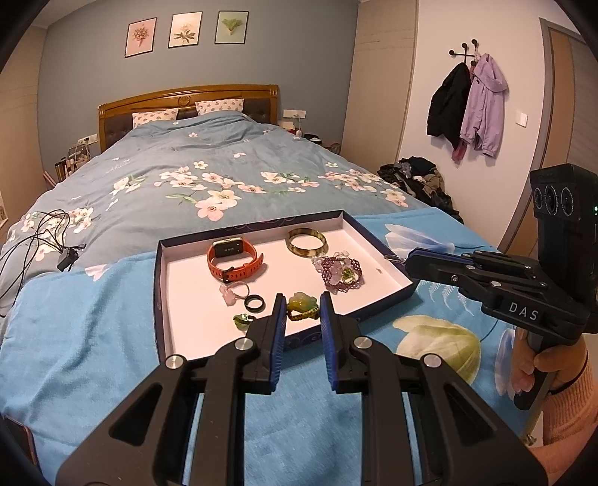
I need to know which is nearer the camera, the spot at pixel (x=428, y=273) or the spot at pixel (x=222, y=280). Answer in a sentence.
Between the spot at pixel (x=428, y=273) and the spot at pixel (x=222, y=280), the one closer to the camera is the spot at pixel (x=428, y=273).
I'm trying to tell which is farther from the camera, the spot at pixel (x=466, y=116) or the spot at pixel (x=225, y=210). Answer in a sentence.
Of the spot at pixel (x=466, y=116) and the spot at pixel (x=225, y=210), the more distant from the viewpoint is the spot at pixel (x=466, y=116).
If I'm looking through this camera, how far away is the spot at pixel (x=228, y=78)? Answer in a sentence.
The camera depth at the spot at pixel (x=228, y=78) is 67.0 inches.
